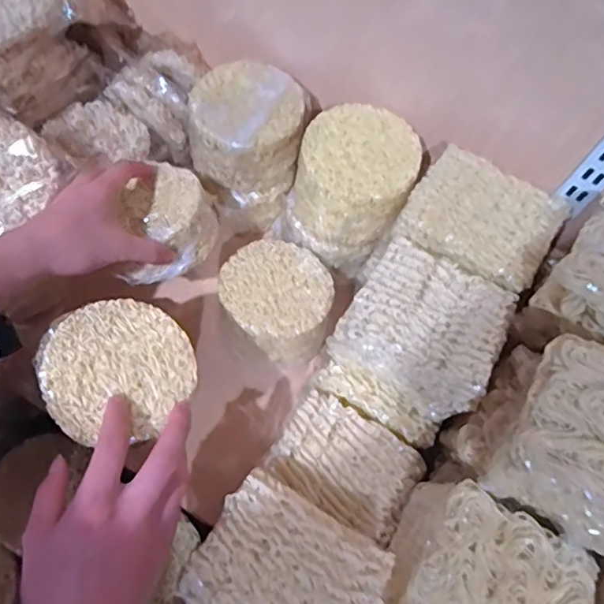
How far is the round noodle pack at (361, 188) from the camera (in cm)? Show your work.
Endpoints: (387, 109), (312, 251)
True size: about 16.8 cm
Size in pixels = sqrt((387 - 312)^2 + (251 - 109)^2) = 161 px
Focal length: about 570 px
Distance = focal length * true size / size in pixels = 570 * 16.8 / 161 = 59.5 cm
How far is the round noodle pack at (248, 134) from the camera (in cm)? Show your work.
Endpoints: (248, 60), (248, 193)
True size: about 14.1 cm
Size in pixels = 193 - 60 = 133 px
Distance = focal length * true size / size in pixels = 570 * 14.1 / 133 = 60.4 cm
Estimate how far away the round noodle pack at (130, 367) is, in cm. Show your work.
Endpoints: (34, 368), (197, 368)
True size: about 12.7 cm
Size in pixels = 197 - 34 = 163 px
Distance = focal length * true size / size in pixels = 570 * 12.7 / 163 = 44.4 cm
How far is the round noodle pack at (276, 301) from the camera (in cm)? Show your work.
Endpoints: (276, 240), (276, 362)
True size: about 12.9 cm
Size in pixels = 362 - 240 = 122 px
Distance = focal length * true size / size in pixels = 570 * 12.9 / 122 = 60.3 cm
